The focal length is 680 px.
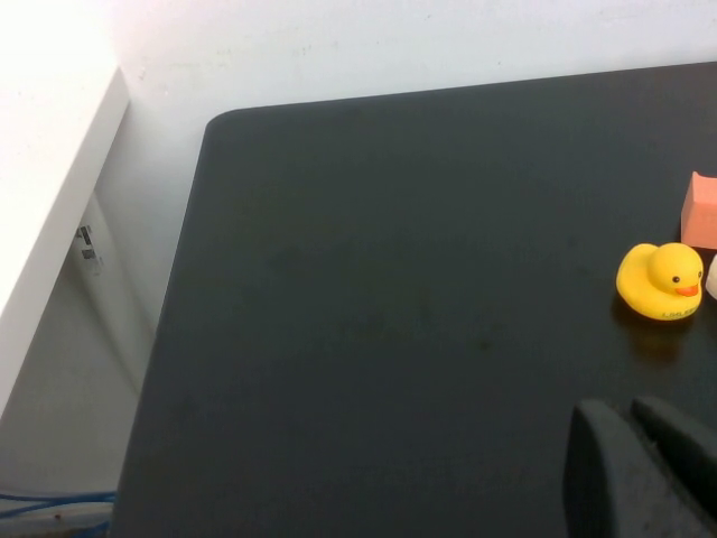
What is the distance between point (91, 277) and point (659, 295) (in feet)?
1.745

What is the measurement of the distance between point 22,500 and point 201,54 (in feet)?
2.148

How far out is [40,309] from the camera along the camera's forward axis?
1.385 ft

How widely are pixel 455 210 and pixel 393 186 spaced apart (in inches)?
2.17

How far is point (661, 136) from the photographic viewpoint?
551 millimetres

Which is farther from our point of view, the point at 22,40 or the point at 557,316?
the point at 22,40

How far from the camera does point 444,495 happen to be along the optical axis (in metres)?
0.320

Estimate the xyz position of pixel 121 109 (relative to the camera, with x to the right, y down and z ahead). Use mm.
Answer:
(-223, -154, 640)

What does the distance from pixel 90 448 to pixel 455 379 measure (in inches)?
26.36

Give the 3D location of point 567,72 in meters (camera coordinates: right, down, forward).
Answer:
(0.198, -0.195, 0.659)

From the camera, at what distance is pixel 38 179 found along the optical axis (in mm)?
497

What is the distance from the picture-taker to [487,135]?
1.862 ft

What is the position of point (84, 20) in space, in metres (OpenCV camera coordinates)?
(-0.245, -0.225, 0.608)

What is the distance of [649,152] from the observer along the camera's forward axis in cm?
53.2

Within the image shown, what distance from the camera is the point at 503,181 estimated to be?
0.514 metres

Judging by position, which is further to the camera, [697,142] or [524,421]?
[697,142]

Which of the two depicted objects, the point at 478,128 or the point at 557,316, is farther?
the point at 478,128

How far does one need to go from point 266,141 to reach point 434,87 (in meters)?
0.186

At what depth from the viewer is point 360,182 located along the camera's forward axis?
523 millimetres

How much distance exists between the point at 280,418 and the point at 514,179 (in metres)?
0.267

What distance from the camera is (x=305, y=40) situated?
62.8 cm
